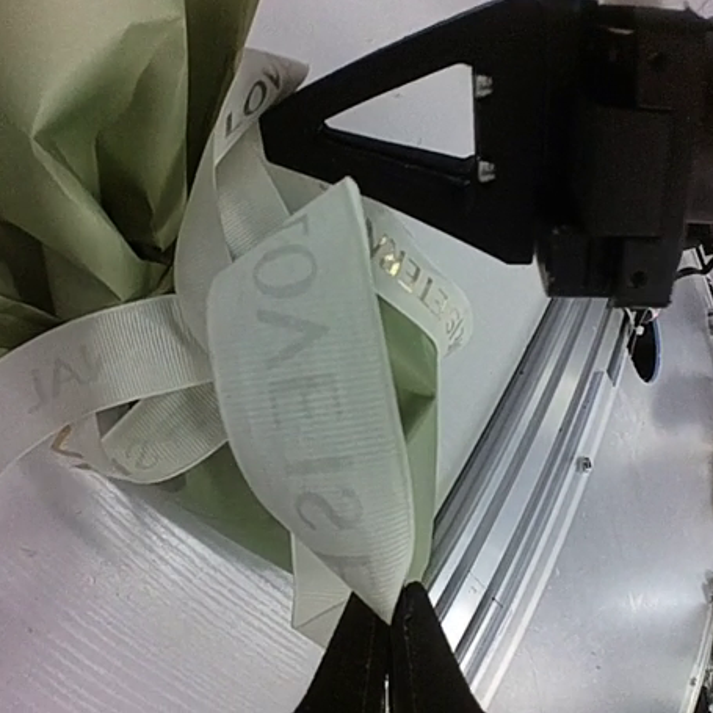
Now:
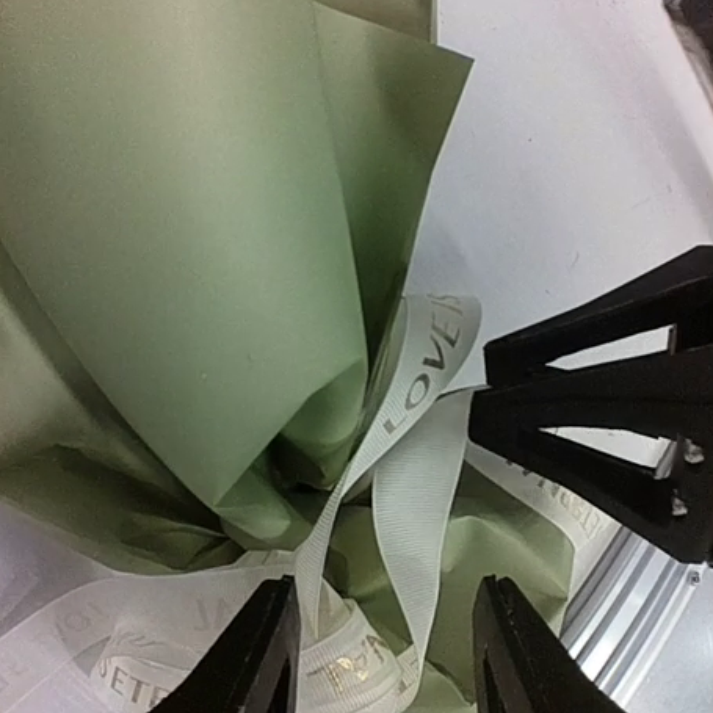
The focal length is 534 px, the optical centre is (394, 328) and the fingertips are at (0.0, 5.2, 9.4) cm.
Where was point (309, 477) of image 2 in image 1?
[142, 228]
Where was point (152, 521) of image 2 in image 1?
out of view
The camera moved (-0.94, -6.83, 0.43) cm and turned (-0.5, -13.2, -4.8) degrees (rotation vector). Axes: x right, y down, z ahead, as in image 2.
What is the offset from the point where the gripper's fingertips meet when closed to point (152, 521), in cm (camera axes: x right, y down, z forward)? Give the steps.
Same point in image 1: out of view, so can't triangulate
Estimated depth ≈ 13.0 cm
Right of the camera ≈ -6.6 cm
Down from the camera ≈ 5.3 cm
From the fingertips = (right, down, depth) − fingertips = (-6.6, 5.3, 13.0) − (0.0, 5.2, 9.4) = (-6.6, 0.1, 3.6) cm
Between the fingers? no
